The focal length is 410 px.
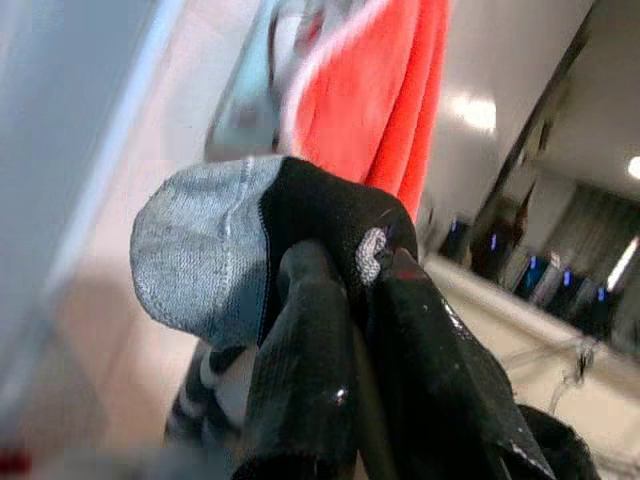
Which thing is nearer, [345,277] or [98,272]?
[345,277]

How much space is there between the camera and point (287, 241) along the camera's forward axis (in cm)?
10.8

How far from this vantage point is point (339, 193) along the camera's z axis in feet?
0.35

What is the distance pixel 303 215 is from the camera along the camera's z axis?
0.358 ft

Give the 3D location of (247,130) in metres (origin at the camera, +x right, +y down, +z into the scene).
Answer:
(-0.046, -0.067, 0.260)

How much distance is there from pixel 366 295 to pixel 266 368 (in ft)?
0.10

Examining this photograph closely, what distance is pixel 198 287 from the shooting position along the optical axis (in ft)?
0.35

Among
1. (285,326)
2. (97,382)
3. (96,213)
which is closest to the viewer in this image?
(285,326)

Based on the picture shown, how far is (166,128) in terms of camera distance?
9.45 inches

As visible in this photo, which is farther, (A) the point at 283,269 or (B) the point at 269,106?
(B) the point at 269,106

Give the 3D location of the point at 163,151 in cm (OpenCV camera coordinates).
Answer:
(-9.4, -5.0, 24.6)

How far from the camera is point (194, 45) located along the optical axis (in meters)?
0.23

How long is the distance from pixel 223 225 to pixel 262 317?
28 millimetres

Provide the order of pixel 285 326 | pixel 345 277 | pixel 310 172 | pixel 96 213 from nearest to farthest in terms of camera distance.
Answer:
pixel 285 326 < pixel 345 277 < pixel 310 172 < pixel 96 213

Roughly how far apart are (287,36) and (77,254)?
184 millimetres

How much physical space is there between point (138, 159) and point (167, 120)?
0.094ft

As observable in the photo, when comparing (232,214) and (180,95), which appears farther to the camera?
(180,95)

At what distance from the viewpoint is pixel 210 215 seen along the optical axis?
114 mm

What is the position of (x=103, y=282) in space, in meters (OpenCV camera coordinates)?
(-0.140, 0.032, 0.262)

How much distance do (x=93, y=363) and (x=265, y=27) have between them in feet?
0.87

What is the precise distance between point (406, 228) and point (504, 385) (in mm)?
53

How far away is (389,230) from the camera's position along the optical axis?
104mm

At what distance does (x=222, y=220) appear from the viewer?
0.11 metres
